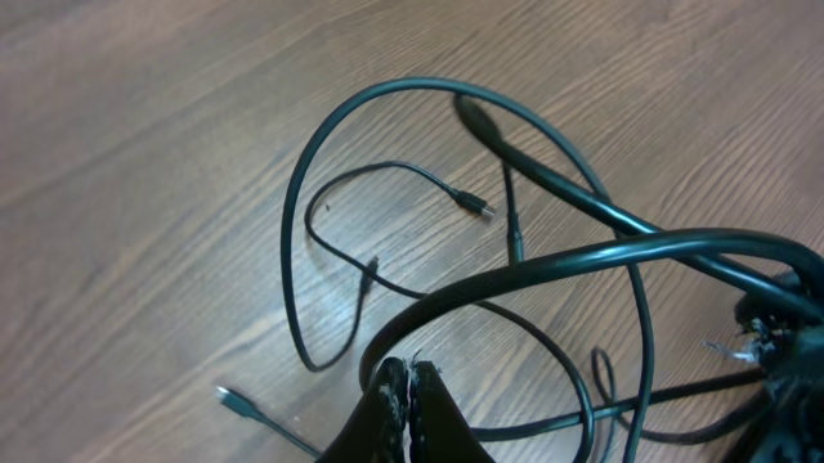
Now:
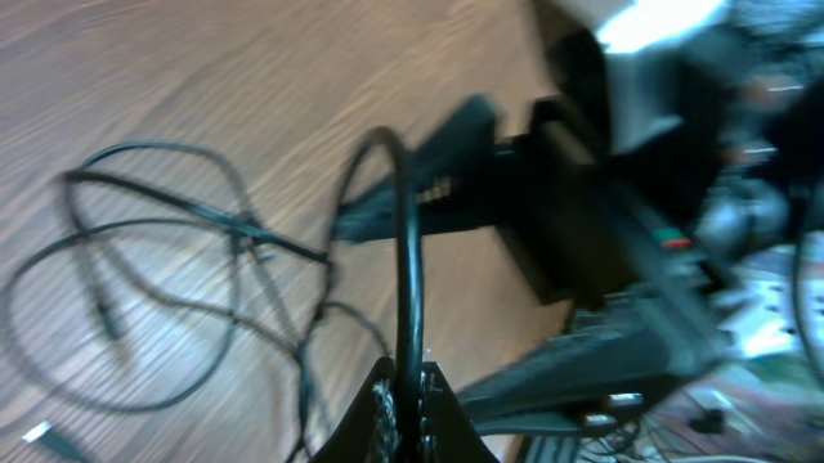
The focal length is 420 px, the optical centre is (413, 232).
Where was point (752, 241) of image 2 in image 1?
moved
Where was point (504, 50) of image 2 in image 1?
[737, 53]
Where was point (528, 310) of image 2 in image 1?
[722, 360]
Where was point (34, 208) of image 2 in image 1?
[280, 180]
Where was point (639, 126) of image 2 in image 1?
out of view
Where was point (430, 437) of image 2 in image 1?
on the gripper
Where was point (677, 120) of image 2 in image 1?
moved
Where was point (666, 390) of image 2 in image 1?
on the gripper
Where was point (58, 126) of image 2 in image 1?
[304, 115]
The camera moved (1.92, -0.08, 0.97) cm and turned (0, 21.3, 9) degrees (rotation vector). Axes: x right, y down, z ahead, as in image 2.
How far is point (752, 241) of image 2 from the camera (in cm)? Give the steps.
Same point in image 1: it moved, so can't triangulate
Estimated depth ≈ 14.6 cm
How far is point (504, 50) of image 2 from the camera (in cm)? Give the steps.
Same point in image 1: (737, 53)
Lens distortion: small
With the camera's turn undone = (737, 53) rotated by (0, -21.3, -9) degrees = (512, 53)
Disparity in x = 512 − 504 = 8 px, too small to triangulate
Estimated depth ≈ 64.9 cm
